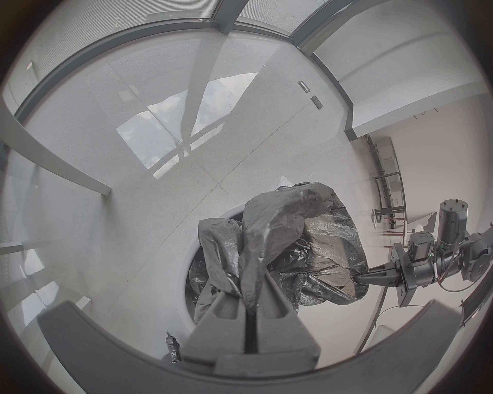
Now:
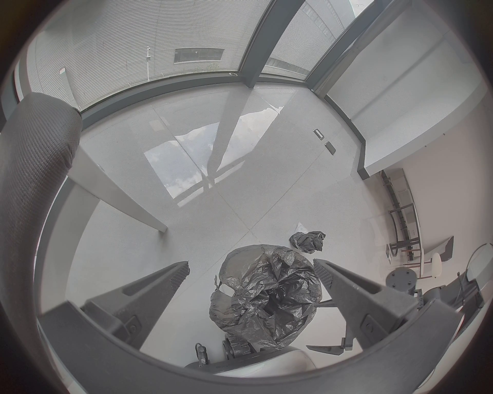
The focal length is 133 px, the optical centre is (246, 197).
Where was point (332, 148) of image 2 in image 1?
[319, 103]
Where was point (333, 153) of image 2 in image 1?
[319, 108]
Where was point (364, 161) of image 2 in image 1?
[352, 123]
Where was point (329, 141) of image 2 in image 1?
[315, 95]
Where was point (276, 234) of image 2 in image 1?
[254, 189]
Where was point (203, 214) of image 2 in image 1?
[155, 167]
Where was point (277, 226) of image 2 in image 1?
[255, 179]
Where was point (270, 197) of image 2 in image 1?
[244, 144]
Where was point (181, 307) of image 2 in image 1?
[140, 289]
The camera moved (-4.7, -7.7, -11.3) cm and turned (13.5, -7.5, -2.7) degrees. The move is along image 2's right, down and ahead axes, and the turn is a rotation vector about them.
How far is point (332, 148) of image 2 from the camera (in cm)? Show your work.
Match in image 1: (319, 103)
Lens distortion: too large to triangulate
Depth by eye ≈ 108.9 cm
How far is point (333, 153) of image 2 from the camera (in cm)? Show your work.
Match in image 1: (319, 108)
Lens distortion: too large to triangulate
Depth by eye ≈ 105.1 cm
